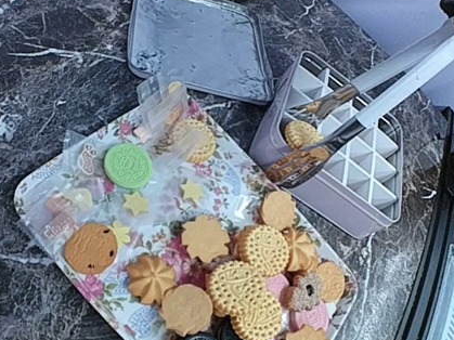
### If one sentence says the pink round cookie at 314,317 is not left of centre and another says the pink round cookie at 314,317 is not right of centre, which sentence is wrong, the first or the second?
the second

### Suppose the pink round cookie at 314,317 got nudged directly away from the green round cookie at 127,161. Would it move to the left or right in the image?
right

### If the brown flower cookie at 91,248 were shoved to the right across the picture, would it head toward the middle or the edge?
the middle

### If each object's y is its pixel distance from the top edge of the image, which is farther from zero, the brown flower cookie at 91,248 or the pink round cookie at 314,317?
the pink round cookie

